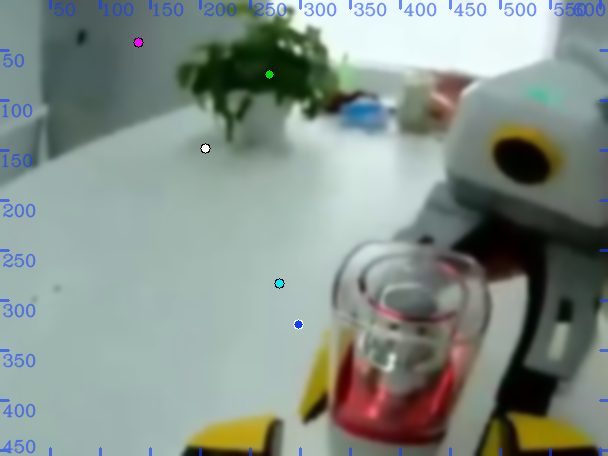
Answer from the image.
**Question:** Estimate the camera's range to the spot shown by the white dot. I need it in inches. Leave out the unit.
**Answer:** 32.5

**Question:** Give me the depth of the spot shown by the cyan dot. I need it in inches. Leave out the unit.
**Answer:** 14.5

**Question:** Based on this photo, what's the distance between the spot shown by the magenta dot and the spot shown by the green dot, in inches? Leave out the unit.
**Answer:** 91.9

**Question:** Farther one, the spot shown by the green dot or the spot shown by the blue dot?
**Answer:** spot shown by the green dot

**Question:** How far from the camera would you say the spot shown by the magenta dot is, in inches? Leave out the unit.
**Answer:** 92.9

